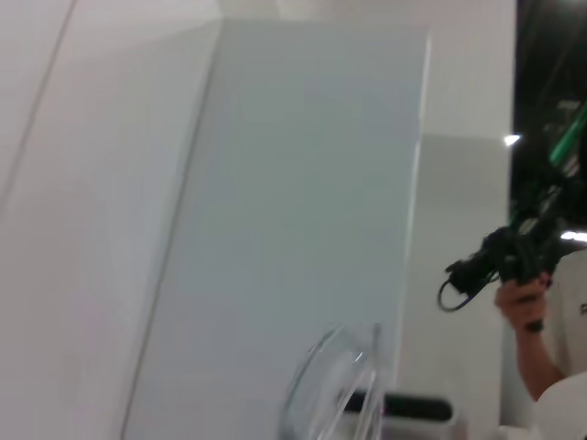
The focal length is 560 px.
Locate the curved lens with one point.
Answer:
(330, 389)

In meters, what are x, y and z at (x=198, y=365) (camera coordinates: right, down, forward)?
(-0.134, 0.216, 0.844)

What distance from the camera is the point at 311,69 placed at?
100.4 cm

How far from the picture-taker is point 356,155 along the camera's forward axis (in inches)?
37.02

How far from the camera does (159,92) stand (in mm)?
835

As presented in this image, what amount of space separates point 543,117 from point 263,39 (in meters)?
4.632

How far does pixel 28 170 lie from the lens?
0.566 metres

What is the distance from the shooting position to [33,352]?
0.602 meters

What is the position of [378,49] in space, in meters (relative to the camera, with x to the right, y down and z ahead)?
(0.163, -0.311, 1.009)

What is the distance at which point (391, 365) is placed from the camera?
82.2 cm

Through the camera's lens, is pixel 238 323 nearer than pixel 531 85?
Yes

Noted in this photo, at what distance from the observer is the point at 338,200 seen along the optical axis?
915 millimetres

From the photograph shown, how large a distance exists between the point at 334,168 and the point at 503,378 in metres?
1.533

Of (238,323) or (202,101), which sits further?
(202,101)

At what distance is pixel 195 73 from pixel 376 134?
32.5 centimetres

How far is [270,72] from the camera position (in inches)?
39.70

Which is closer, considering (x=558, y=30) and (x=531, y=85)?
(x=558, y=30)

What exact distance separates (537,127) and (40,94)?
5.285 meters
